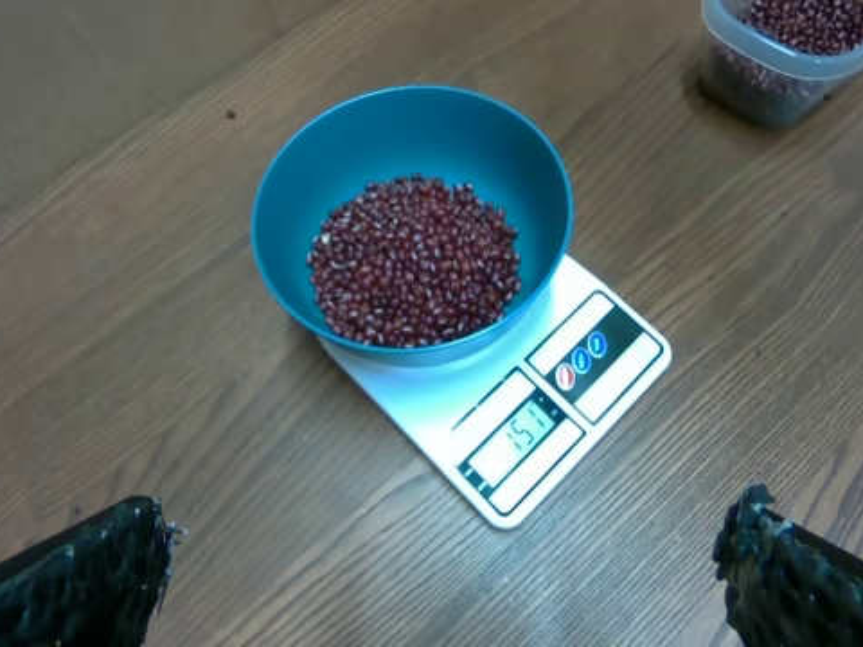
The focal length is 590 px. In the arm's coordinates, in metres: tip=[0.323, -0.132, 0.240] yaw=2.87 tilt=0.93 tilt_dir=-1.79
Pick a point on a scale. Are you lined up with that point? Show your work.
Scale: pixel (504, 412)
Where the gripper would land if it went straight down: (479, 594)
Error right in the image ≈ 0.016 m
Error up in the image ≈ 0.096 m
Image right, in the arm's axes = (cos(yaw), sin(yaw)) = (cos(2.87), sin(2.87)) = (-0.963, 0.268)
Image up, in the arm's axes = (-sin(yaw), cos(yaw)) = (-0.268, -0.963)
Move = error right × image right + error up × image up = 0.016 × (-0.963, 0.268) + 0.096 × (-0.268, -0.963) = (-0.041, -0.088) m
Goal = tip + move = (0.323, -0.132) + (-0.041, -0.088) = (0.282, -0.220) m
Length of the move = √((-0.041)² + (-0.088)²) = 0.097 m
Lined up (within 0.02 m)? 0.097 ≥ 0.02, so no
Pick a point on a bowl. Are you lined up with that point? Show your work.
Bowl: pixel (435, 132)
Where the gripper would land if it went straight down: (479, 594)
Error right in the image ≈ -0.023 m
Error up in the image ≈ 0.253 m
Image right, in the arm's axes = (cos(yaw), sin(yaw)) = (cos(2.87), sin(2.87)) = (-0.963, 0.268)
Image up, in the arm's axes = (-sin(yaw), cos(yaw)) = (-0.268, -0.963)
Move = error right × image right + error up × image up = -0.023 × (-0.963, 0.268) + 0.253 × (-0.268, -0.963) = (-0.046, -0.250) m
Goal = tip + move = (0.323, -0.132) + (-0.046, -0.250) = (0.277, -0.382) m
Length of the move = √((-0.046)² + (-0.250)²) = 0.254 m
Lined up (within 0.02 m)? 0.254 ≥ 0.02, so no
